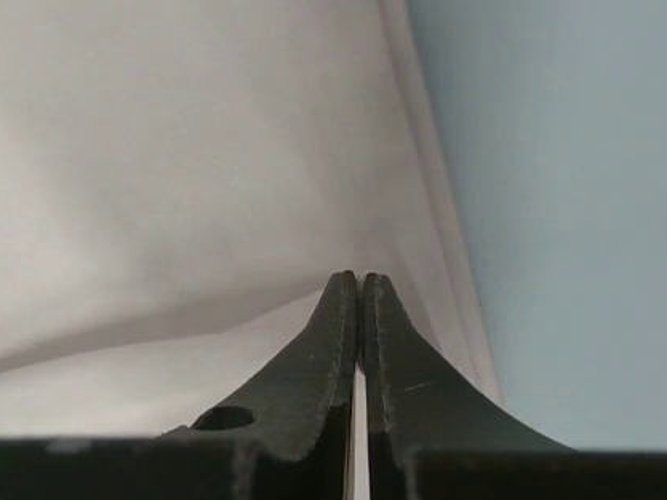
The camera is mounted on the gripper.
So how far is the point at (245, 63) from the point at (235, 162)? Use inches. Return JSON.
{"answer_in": 0.9}

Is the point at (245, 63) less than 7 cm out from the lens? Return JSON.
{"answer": false}

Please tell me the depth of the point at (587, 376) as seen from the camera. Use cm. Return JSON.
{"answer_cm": 15.0}

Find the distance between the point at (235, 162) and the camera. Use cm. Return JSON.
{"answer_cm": 15.7}

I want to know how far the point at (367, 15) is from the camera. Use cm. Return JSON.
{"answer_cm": 14.1}

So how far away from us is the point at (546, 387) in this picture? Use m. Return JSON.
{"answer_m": 0.154}

